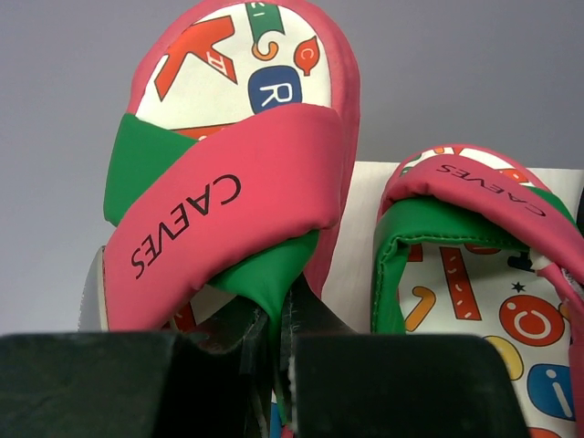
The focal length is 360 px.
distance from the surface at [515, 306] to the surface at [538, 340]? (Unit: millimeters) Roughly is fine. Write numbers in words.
Eighteen millimetres
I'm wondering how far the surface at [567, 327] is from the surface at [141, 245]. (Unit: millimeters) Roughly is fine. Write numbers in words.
One hundred eighty millimetres
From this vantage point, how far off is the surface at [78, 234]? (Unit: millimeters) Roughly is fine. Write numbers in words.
Three hundred seventy-nine millimetres
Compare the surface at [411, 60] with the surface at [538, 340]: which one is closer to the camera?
The surface at [538, 340]
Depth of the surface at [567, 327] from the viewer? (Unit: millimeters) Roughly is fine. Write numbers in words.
One hundred fifty-eight millimetres
